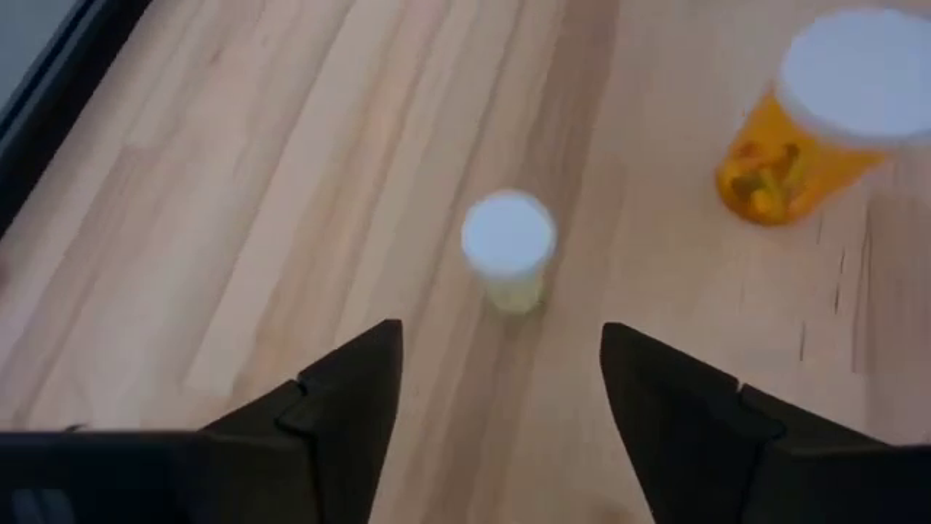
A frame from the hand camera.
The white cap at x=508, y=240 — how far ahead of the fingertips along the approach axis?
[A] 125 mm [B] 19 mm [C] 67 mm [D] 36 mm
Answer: D
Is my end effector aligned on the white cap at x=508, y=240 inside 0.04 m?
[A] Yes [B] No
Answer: A
